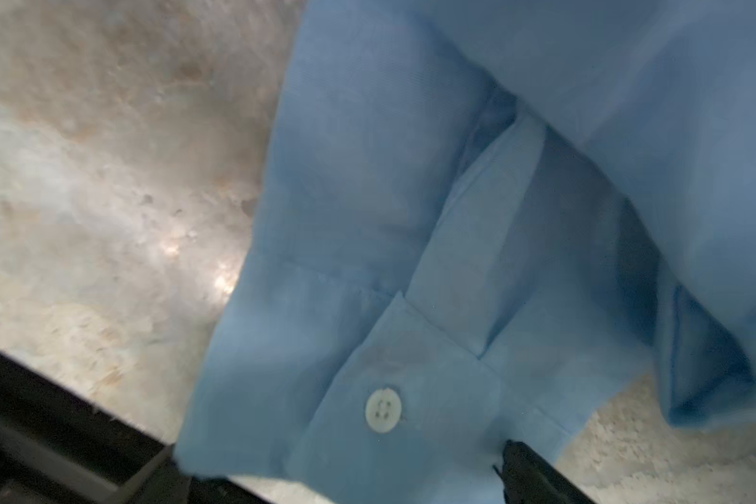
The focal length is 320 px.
1. Could you tell me the width of the white button seen at [383, 405] in cm? No need to be exact. Leave out the unit.
1
2. What's the depth of the white button seen at [383, 405] in this frame in cm? No need to be exact. Leave out the unit.
9
